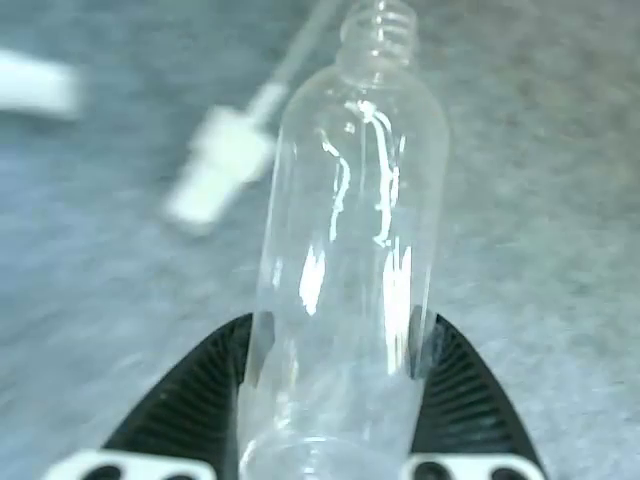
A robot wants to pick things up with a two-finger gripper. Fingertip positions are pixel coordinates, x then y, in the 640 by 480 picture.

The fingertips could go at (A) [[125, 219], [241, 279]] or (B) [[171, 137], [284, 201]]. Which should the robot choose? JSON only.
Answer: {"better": "B", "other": "misses"}

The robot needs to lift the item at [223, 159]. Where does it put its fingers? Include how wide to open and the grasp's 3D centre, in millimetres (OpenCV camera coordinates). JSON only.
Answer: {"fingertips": [[174, 139], [265, 209]], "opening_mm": 39, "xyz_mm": [-38, -23, 158]}

